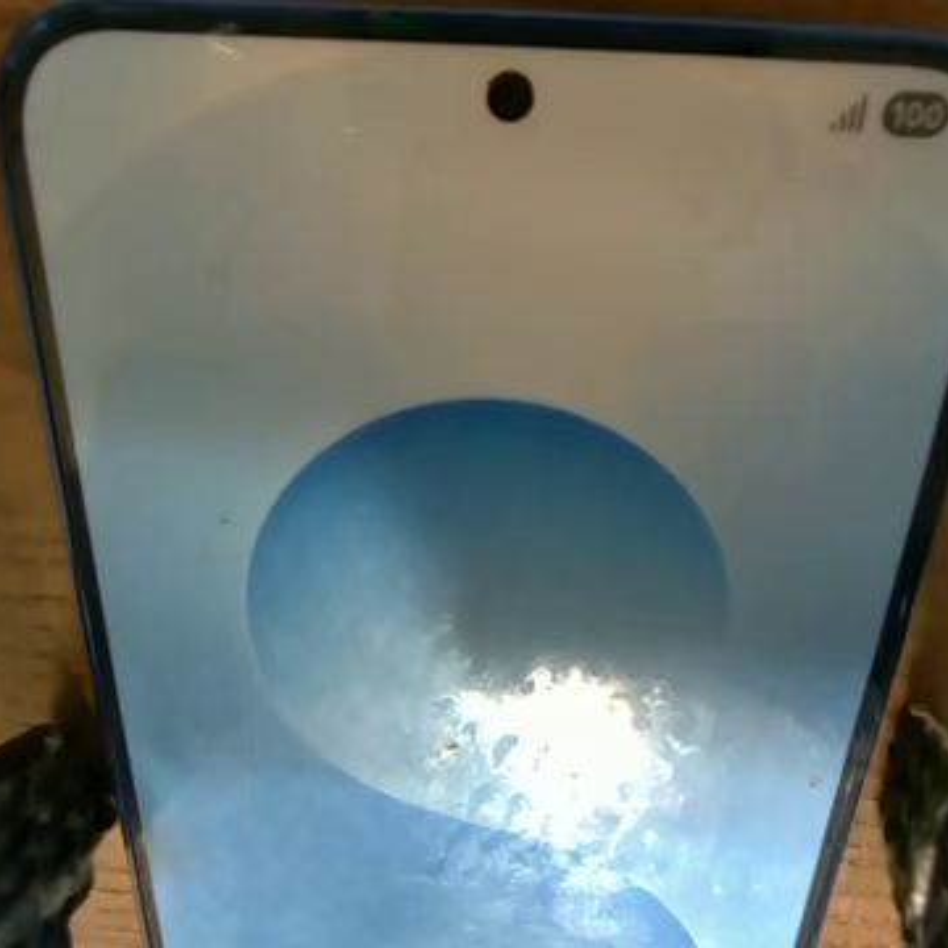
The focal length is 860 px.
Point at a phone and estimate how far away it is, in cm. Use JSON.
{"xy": [509, 288], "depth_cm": 6.6}
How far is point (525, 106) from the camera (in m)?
0.061
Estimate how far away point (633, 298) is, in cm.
6.7
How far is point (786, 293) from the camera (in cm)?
6.6
